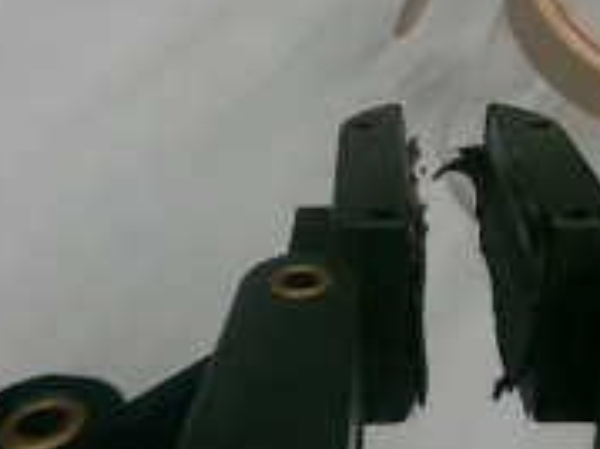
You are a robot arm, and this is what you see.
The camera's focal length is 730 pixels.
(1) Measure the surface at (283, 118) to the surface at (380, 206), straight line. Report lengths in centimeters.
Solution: 18.9 centimeters
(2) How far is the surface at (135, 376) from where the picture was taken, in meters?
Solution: 0.223 meters
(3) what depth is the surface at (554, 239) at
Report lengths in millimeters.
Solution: 77 millimeters
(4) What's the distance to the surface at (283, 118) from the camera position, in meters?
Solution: 0.270 meters
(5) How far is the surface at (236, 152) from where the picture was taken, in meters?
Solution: 0.261 meters
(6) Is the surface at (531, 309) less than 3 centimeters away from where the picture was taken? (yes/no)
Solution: no
